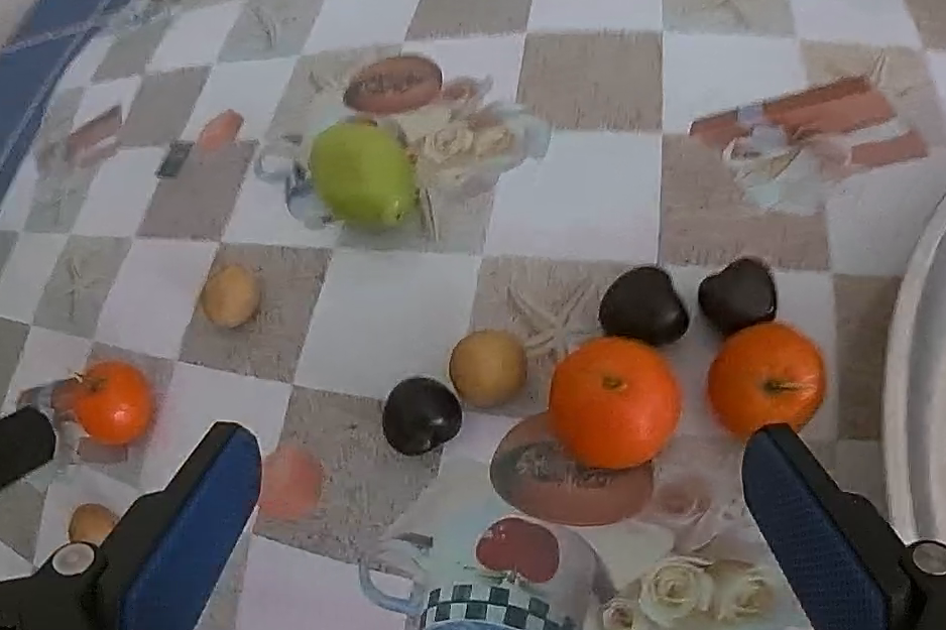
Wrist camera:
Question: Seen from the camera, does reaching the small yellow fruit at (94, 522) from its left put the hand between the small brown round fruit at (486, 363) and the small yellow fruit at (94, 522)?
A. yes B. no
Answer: B.

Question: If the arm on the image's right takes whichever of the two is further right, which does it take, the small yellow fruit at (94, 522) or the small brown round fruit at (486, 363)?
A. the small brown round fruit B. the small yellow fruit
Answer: A.

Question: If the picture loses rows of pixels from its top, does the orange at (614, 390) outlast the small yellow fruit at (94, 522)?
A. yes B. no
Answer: B.

